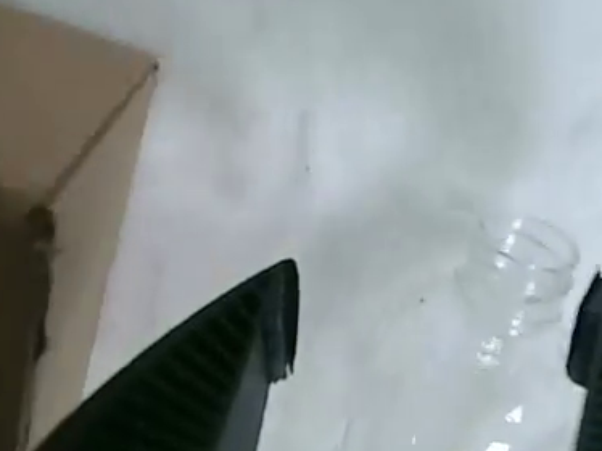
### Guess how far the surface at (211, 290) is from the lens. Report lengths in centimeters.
about 15.6 centimeters

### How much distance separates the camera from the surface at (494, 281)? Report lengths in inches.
about 5.7 inches

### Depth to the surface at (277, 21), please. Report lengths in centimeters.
about 12.2 centimeters

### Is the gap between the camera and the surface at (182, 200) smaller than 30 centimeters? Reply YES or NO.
YES

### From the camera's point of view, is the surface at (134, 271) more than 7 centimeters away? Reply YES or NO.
YES

